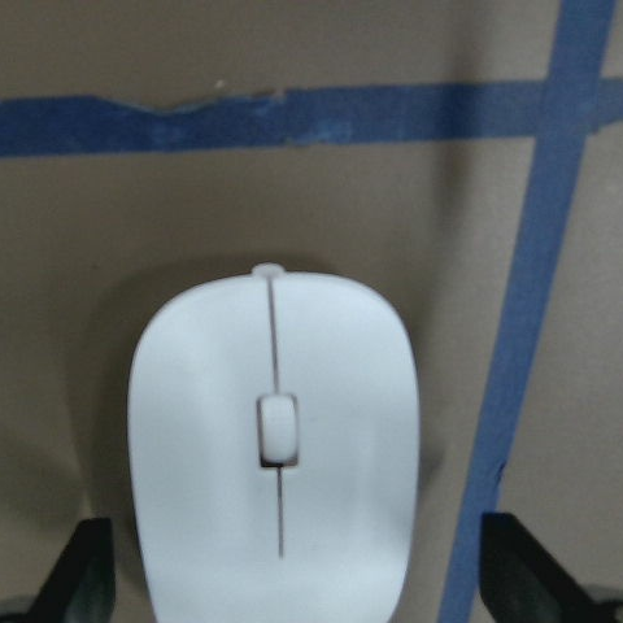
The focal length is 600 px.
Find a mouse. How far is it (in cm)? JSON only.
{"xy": [273, 399], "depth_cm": 11.7}
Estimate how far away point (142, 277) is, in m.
0.118
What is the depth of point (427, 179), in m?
0.113
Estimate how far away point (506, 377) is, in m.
0.136
